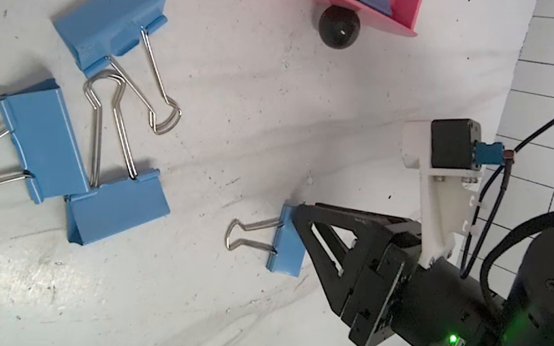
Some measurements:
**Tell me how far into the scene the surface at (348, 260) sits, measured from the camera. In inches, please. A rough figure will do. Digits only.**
12

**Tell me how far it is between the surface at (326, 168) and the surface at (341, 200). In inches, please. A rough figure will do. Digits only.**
2

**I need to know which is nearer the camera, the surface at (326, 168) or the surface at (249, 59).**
surface at (249, 59)

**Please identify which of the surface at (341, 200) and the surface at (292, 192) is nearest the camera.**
surface at (292, 192)

